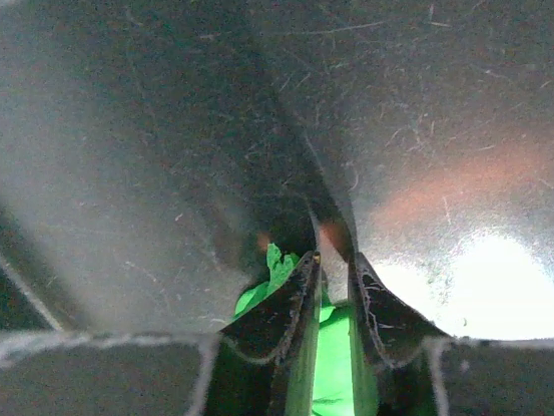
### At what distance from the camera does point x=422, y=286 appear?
In this image, the depth of point x=422, y=286 is roughly 156 mm.

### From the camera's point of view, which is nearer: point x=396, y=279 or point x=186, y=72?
Of point x=396, y=279 and point x=186, y=72, the shallower in depth is point x=186, y=72.

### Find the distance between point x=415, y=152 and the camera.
The photo places point x=415, y=152 at a depth of 131 mm.

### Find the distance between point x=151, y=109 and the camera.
From the viewpoint of this photo, point x=151, y=109 is 130 mm away.

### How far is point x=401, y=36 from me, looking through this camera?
From where the picture was taken, point x=401, y=36 is about 115 mm away.

